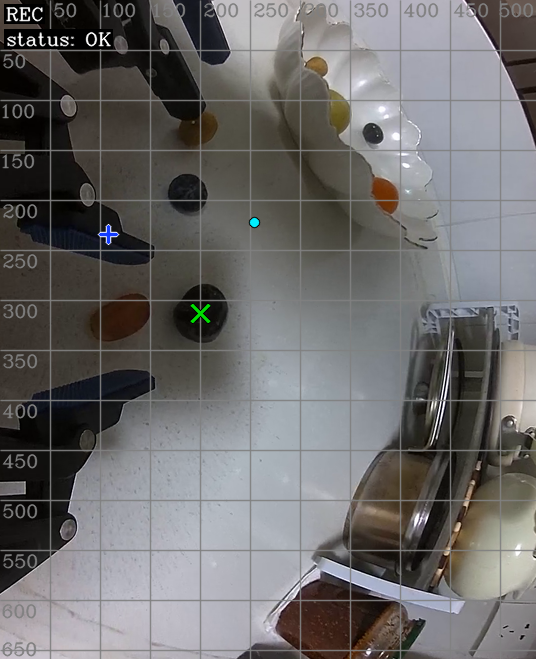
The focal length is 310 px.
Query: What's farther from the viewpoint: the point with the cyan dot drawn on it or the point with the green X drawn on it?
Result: the point with the cyan dot drawn on it
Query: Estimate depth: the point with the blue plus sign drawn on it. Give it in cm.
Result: approx. 7.8 cm
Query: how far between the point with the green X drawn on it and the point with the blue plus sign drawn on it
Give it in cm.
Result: approx. 7.4 cm
